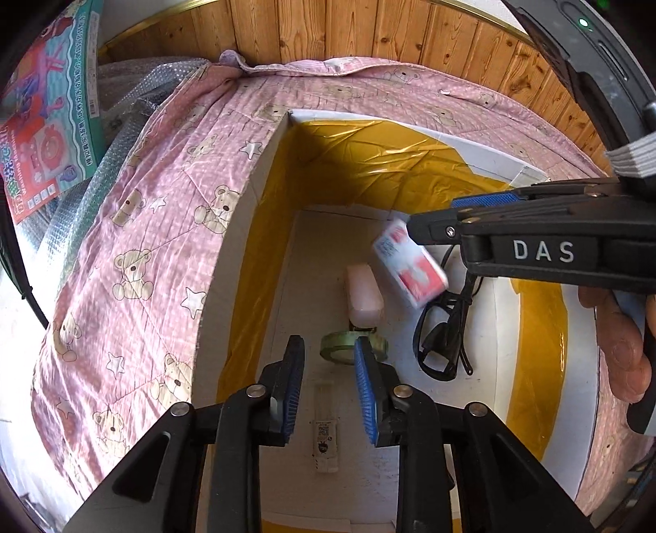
<question>I'd like to know how much farther the spot at pixel (219, 100) is than the pink stapler near (363, 295) from where the camera is. Report lengths in inches. Return JSON.</question>
<answer>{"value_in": 5.6}</answer>
<question>What's the additional depth of the spot at pixel (432, 380) compared with the container near (267, 163) in inches? Return JSON.</question>
<answer>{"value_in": 2.2}</answer>
<question>Of the spot at pixel (476, 100) and the white tube near (325, 430), is the latter farther from the camera? Return JSON.</question>
<answer>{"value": false}</answer>
<question>Is the spot at pixel (417, 140) farther from the camera than the spot at pixel (403, 103)? Return JSON.</question>
<answer>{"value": false}</answer>
<question>depth from camera for the spot at pixel (196, 368)
Report lengths in inches. Return JSON.</question>
<answer>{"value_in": 3.4}</answer>
